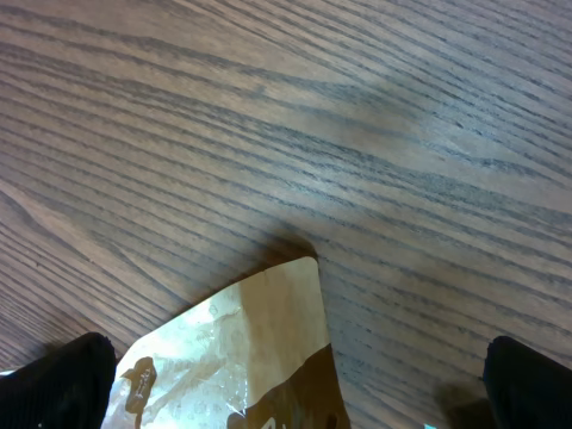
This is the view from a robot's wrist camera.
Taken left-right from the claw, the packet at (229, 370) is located 2.7 centimetres left.
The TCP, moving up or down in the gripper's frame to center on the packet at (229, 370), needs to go 4.2 centimetres down.
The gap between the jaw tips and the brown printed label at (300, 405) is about 7.0 centimetres.
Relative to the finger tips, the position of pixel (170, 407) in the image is lower.
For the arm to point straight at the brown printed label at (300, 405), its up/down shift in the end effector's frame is 6.1 centimetres down.
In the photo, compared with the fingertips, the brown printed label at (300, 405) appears lower.
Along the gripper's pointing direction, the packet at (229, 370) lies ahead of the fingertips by 3.4 centimetres.
